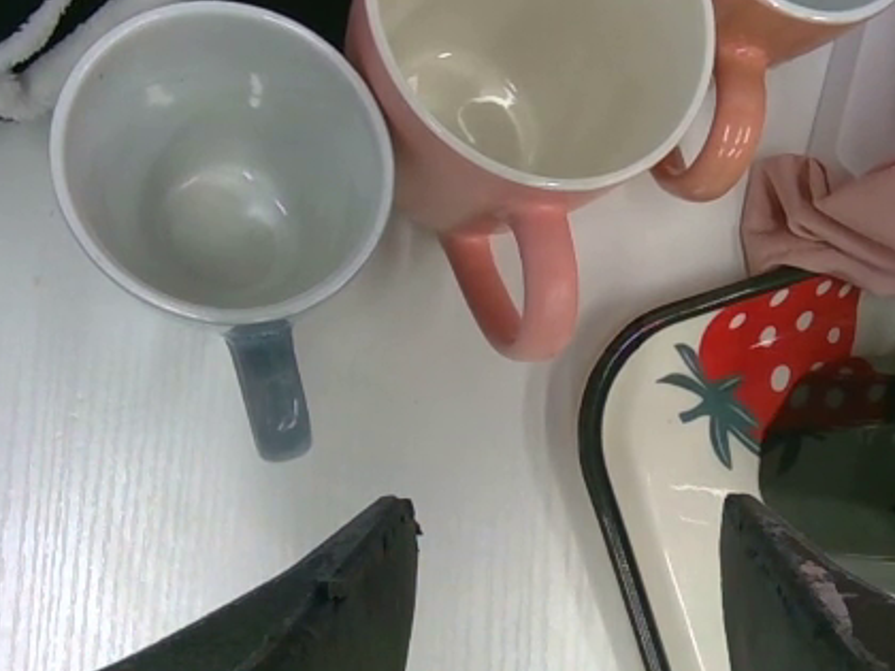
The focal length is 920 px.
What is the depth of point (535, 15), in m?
0.26
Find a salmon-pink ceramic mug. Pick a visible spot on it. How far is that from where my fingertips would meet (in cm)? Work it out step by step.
Where the fingertips would meet: pixel (565, 514), depth ≈ 14.9 cm
Salmon-pink ceramic mug: pixel (533, 7), depth ≈ 26.0 cm
Ahead = object depth − fingertip depth = 26.0 − 14.9 = 11.1 cm
Right of the fingertips ≈ -1.0 cm
Down from the fingertips ≈ -12.9 cm
Total distance = √(ahead² + right² + down²) = √(11.1² + (-1.0)² + (-12.9)²) = 17.0 cm
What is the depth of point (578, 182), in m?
0.20
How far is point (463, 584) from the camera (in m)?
0.29
